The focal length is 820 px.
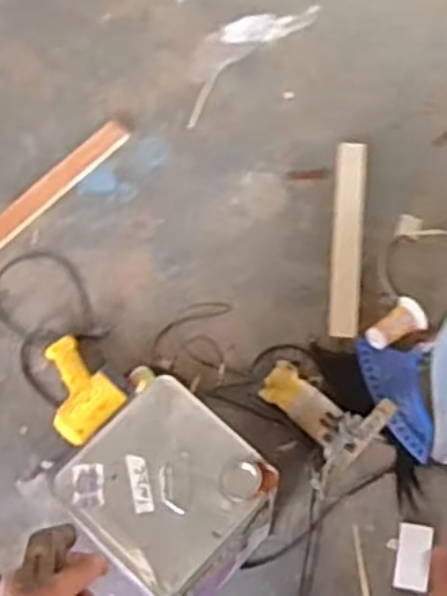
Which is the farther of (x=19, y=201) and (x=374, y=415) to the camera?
(x=19, y=201)

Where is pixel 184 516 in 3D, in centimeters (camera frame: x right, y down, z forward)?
(-5.2, 29.2, 107.0)

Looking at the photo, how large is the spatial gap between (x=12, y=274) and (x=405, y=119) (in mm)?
848

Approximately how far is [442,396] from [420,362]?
0.098 meters

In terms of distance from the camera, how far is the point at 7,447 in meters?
1.464

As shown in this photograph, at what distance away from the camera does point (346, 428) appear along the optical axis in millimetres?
1360

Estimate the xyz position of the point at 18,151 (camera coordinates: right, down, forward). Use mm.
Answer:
(-409, -289, 1676)

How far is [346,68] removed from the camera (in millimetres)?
1756

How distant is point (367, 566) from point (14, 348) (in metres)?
0.762

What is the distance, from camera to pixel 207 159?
168.5 cm

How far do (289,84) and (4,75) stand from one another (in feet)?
1.903

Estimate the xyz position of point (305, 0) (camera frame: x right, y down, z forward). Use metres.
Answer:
(0.174, -0.624, 1.805)

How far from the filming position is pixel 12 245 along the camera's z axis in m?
1.606

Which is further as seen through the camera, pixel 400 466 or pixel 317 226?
pixel 317 226

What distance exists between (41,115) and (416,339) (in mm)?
869

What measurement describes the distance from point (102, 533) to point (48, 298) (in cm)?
62.1

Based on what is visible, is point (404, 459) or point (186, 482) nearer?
point (186, 482)

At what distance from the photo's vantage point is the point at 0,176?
1.660m

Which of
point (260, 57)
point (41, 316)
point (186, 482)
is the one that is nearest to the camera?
point (186, 482)

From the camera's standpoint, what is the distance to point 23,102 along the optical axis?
1704 mm

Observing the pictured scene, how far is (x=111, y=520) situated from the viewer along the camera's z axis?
107.6 cm

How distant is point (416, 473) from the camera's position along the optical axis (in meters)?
1.414

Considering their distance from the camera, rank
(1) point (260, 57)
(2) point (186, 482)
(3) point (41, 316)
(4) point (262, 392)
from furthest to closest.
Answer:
(1) point (260, 57) → (3) point (41, 316) → (4) point (262, 392) → (2) point (186, 482)
